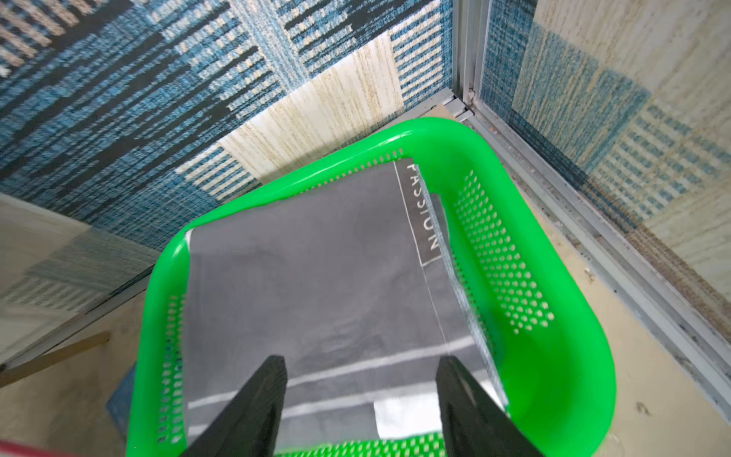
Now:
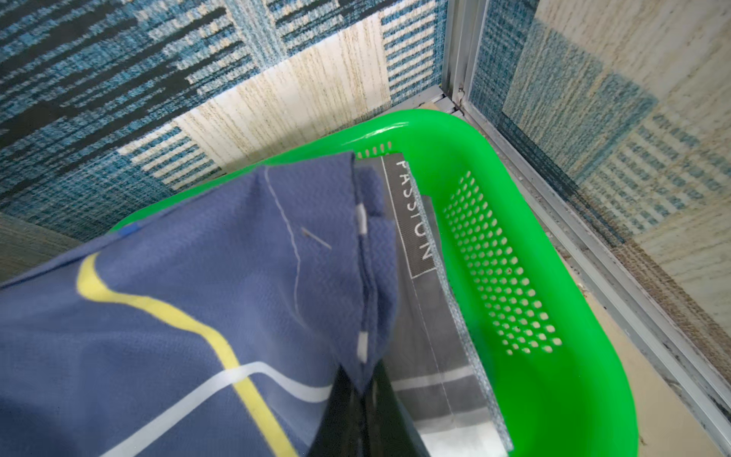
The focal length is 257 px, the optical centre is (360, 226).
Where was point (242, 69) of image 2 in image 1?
[272, 93]
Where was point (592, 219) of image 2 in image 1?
[603, 207]
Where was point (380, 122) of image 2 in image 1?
[391, 132]
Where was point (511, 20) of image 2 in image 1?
[512, 24]
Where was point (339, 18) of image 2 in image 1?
[353, 41]
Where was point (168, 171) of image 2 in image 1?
[214, 184]
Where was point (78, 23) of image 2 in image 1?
[148, 74]
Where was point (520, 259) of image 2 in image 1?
[517, 246]
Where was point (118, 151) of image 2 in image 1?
[175, 170]
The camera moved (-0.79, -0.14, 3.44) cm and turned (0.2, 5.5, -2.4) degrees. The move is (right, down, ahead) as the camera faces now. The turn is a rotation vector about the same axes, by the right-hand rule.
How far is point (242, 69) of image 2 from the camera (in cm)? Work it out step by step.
Match in image 1: (272, 93)
Lens distortion: small, but non-square pixels can throw off triangulation
Depth by eye ≈ 26.9 cm
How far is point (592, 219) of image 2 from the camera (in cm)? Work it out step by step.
Match in image 1: (603, 207)
Lens distortion: small
With the camera's turn undone = (603, 207) rotated by (-0.2, -5.5, 2.4) degrees = (561, 218)
Disparity in x = 561 - 592 = -31 px
Pixels from centre = 561 - 360 = 201 px
Depth = (focal length × move right - pixels from centre × move ahead) / disparity = (257 × (-0.79) - 201 × 3.44) / (-31) = (-203.03 - 691.44) / (-31) = -894.47 / (-31) = 28.9 cm
